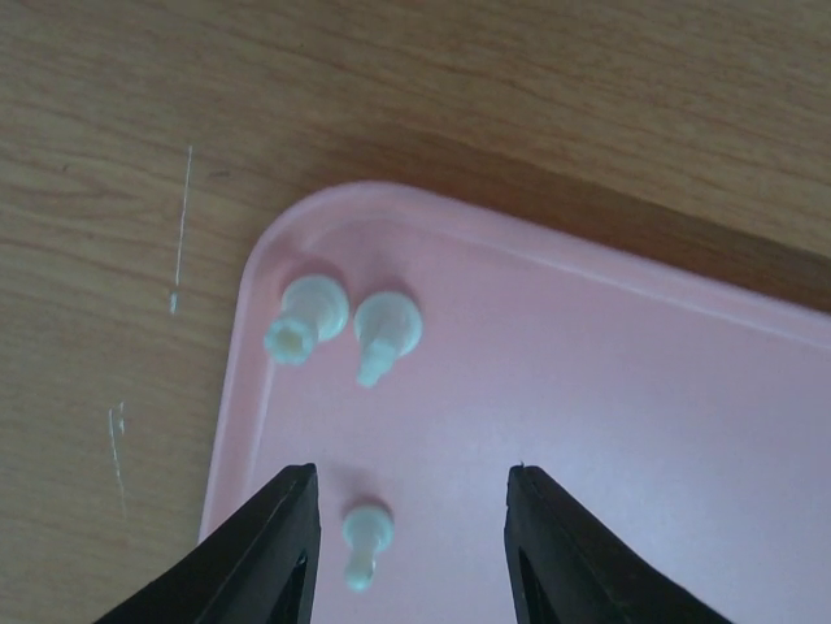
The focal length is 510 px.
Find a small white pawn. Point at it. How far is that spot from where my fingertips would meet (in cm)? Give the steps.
Where the fingertips would meet: at (414, 498), depth ≈ 9.5 cm
Small white pawn: at (368, 525), depth ≈ 15.3 cm
Forward = object depth - fingertip depth = 15.3 - 9.5 = 5.8 cm
Right of the fingertips ≈ -1.4 cm
Down from the fingertips ≈ 2.9 cm
Total distance = √(forward² + right² + down²) = √(5.8² + (-1.4)² + 2.9²) = 6.6 cm
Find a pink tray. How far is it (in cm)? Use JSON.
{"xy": [668, 390], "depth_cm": 13.6}
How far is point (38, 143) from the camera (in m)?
0.130
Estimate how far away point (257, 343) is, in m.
0.139
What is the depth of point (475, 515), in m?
0.155
